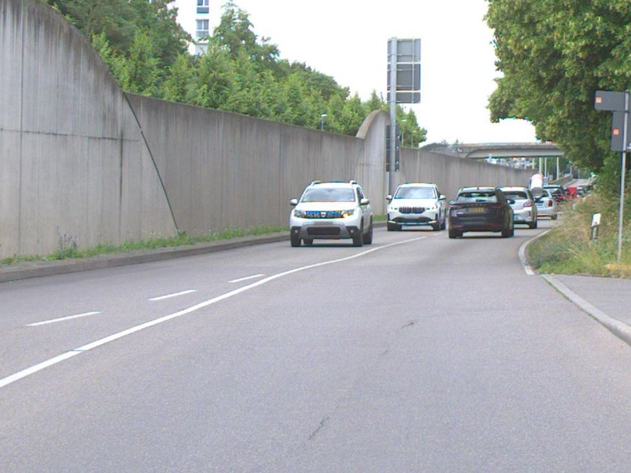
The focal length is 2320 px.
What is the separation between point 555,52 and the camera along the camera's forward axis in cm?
4372

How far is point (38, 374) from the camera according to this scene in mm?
17639

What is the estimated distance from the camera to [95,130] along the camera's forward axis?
4457cm

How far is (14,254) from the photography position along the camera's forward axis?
128 feet

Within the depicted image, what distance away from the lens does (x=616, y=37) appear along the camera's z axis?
41.5 metres

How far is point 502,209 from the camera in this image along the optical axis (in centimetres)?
6576

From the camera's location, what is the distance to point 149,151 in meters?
49.3

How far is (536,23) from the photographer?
4422 centimetres

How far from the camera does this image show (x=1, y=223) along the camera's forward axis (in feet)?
125
